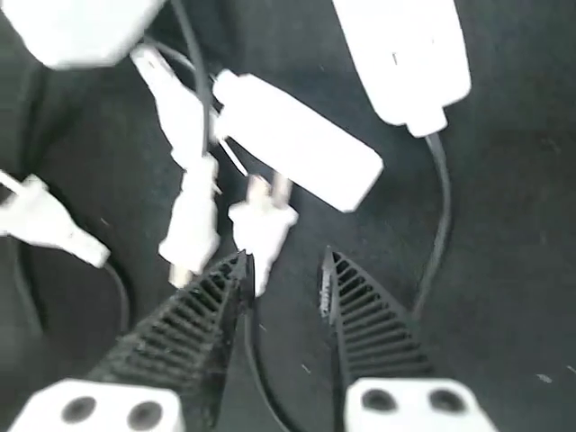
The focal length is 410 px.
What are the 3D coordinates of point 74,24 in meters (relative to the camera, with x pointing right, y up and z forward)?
(-0.056, 0.050, 0.111)

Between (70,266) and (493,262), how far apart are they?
17.7 centimetres

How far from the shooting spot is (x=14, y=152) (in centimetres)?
16.2

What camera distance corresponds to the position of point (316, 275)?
171 mm

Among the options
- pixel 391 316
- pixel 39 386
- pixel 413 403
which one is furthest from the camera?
pixel 39 386

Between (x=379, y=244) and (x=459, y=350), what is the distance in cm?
6.2

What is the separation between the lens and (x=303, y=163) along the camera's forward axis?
0.13m

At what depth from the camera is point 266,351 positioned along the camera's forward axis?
0.19 metres

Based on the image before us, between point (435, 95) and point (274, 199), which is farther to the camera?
point (274, 199)

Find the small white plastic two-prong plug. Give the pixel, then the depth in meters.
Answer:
[262,226], 0.147 meters

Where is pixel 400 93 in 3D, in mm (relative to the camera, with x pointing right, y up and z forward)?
(37, 37, 129)

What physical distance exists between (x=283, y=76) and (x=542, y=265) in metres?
0.12

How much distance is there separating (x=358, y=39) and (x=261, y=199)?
0.204 ft

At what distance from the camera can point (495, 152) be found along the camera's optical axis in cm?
15.0

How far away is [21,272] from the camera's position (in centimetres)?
18.1

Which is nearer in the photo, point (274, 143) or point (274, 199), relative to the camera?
point (274, 143)

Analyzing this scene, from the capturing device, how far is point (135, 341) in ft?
0.30

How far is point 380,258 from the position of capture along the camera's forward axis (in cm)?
16.7
